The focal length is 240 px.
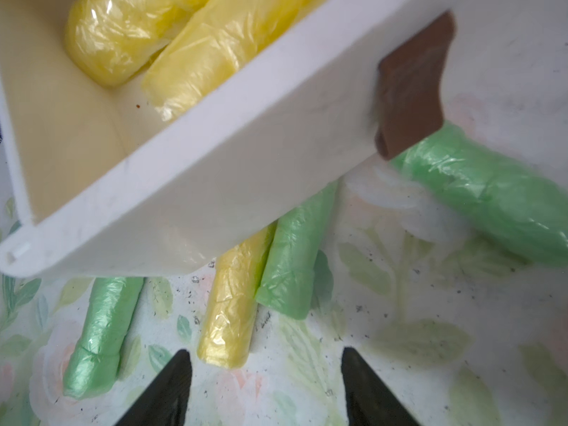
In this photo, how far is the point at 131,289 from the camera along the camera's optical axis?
0.648 feet

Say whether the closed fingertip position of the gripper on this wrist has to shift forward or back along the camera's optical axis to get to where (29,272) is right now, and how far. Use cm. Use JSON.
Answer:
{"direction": "back", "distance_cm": 3.0}

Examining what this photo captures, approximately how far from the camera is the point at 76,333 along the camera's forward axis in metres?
0.218

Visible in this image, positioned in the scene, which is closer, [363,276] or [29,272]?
[29,272]

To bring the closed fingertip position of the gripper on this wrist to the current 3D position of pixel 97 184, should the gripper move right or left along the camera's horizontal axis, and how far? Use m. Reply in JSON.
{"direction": "left", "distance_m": 0.044}

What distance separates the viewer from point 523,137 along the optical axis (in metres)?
0.177

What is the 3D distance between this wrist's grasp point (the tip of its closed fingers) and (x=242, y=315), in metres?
0.074

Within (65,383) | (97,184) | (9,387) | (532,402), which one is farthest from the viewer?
(9,387)

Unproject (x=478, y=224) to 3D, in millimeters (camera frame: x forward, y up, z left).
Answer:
(157, -7, -119)

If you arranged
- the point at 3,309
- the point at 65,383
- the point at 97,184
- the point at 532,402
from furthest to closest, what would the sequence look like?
the point at 3,309, the point at 65,383, the point at 532,402, the point at 97,184

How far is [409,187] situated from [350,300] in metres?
0.089

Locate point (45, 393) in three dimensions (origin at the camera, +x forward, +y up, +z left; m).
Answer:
(0.211, -0.166, 0.236)

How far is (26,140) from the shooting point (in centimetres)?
7.8

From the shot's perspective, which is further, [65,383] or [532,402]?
[65,383]

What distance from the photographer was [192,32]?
0.112m

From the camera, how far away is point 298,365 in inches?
6.74

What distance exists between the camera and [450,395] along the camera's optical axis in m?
0.150

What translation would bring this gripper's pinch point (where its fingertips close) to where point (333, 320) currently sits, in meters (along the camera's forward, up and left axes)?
(0.080, -0.019, -0.042)

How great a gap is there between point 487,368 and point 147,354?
9.81 inches

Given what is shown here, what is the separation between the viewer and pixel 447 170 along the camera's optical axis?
0.511ft

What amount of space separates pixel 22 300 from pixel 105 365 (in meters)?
0.163

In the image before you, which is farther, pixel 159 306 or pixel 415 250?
pixel 159 306

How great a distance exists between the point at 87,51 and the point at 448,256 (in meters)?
0.250

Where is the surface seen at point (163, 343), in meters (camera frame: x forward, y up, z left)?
(0.197, -0.107, 0.106)

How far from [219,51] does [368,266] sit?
154 millimetres

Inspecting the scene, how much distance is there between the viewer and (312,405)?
163 millimetres

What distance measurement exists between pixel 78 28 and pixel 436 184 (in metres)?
0.225
